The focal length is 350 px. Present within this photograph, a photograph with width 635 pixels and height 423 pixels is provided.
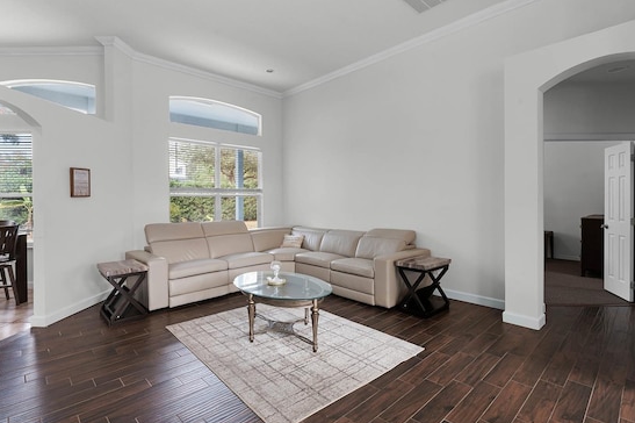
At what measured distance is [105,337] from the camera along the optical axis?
3329mm

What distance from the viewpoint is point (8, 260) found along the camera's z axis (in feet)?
13.9

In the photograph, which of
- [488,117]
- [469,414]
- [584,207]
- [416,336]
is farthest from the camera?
[584,207]

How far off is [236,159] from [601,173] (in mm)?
7091

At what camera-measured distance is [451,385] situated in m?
2.38

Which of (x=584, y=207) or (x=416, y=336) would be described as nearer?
(x=416, y=336)

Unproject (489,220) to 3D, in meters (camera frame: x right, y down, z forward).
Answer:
(1.99, 0.10, 3.94)

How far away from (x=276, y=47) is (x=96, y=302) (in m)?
3.99

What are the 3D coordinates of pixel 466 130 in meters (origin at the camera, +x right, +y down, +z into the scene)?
(1.79, -0.97, 4.07)

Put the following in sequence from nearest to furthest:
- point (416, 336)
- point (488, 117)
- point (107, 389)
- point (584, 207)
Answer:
point (107, 389), point (416, 336), point (488, 117), point (584, 207)

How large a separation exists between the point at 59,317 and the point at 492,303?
4.73 metres

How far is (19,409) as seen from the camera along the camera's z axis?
2.22m

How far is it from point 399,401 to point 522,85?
9.92ft

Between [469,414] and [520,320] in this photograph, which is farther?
[520,320]

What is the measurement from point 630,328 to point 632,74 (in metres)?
2.79

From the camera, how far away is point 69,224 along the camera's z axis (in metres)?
3.98

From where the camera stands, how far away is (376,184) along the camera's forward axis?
5155 millimetres

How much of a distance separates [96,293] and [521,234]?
16.1 feet

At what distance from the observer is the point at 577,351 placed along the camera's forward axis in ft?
9.25

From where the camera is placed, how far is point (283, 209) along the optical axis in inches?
274

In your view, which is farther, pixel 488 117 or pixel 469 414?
pixel 488 117

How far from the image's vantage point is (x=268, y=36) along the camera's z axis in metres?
4.36

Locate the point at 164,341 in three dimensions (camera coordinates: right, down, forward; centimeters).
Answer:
(-138, 117, 324)
